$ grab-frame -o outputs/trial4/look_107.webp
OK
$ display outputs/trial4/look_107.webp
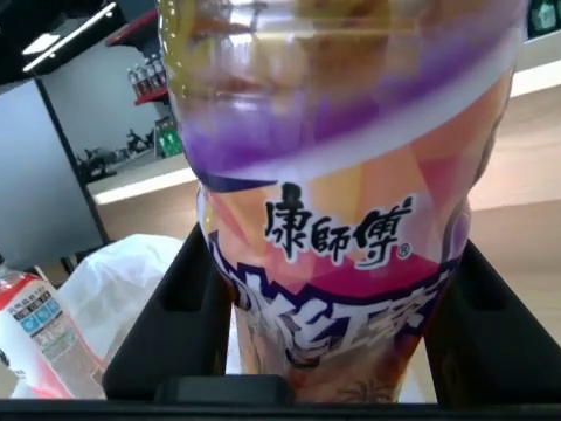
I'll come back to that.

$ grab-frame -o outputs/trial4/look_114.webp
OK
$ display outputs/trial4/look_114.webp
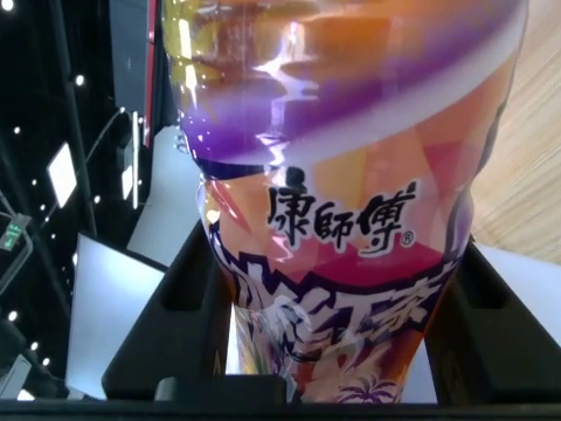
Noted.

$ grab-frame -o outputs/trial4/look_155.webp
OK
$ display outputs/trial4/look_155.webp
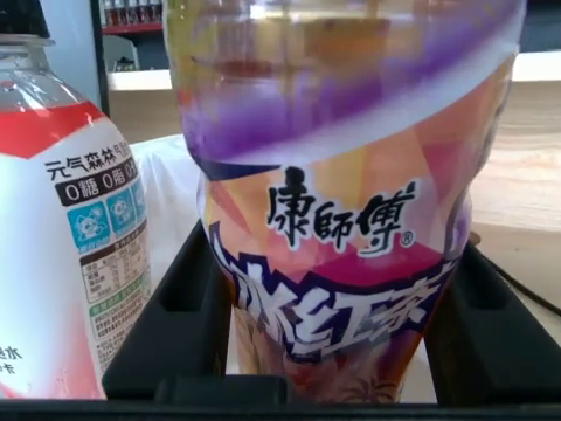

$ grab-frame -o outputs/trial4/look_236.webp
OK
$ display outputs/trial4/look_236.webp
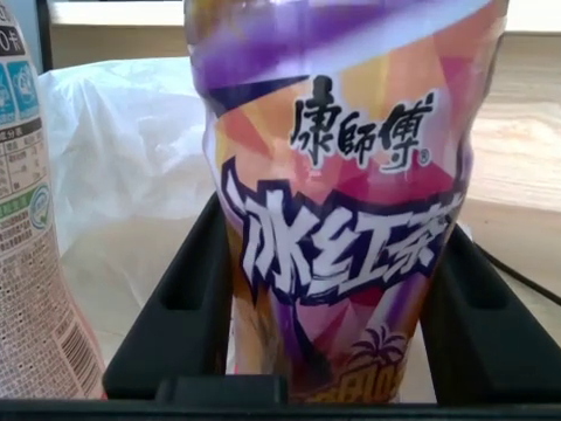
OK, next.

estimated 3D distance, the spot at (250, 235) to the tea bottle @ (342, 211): 2 cm
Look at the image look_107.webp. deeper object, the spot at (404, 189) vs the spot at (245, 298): the spot at (245, 298)
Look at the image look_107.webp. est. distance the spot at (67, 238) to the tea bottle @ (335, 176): 74 cm
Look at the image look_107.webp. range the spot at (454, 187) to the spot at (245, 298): 5 cm
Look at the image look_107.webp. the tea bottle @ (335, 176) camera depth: 6 cm
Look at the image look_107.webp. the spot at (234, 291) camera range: 9 cm
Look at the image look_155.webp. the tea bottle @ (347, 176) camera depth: 6 cm
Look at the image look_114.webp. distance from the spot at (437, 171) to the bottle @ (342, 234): 2 cm
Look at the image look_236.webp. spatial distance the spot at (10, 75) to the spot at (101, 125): 13 cm
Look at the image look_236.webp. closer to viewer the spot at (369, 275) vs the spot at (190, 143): the spot at (369, 275)
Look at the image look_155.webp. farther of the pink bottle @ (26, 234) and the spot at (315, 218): the pink bottle @ (26, 234)
